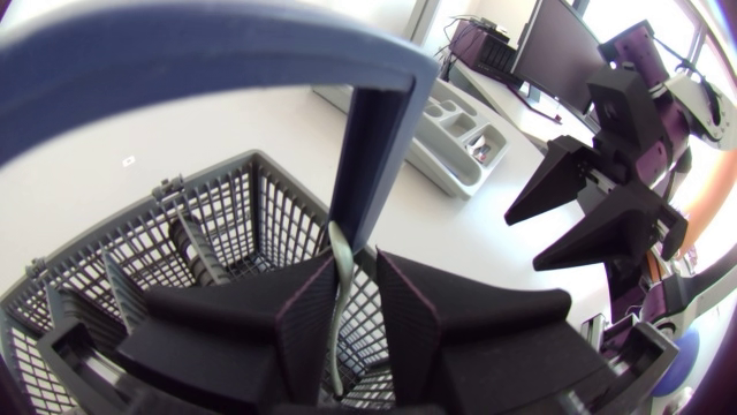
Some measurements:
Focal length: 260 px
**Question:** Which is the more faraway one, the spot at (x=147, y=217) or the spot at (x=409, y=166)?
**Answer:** the spot at (x=409, y=166)

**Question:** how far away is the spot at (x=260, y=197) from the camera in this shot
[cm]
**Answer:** about 18 cm

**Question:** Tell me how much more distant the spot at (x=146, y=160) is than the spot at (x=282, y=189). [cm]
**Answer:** about 8 cm

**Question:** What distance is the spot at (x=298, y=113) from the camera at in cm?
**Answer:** about 39 cm

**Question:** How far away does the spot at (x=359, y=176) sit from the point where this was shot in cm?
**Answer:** about 9 cm

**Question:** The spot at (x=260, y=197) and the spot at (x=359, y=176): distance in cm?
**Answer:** about 12 cm

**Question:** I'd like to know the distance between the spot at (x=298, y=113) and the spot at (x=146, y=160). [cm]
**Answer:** about 24 cm

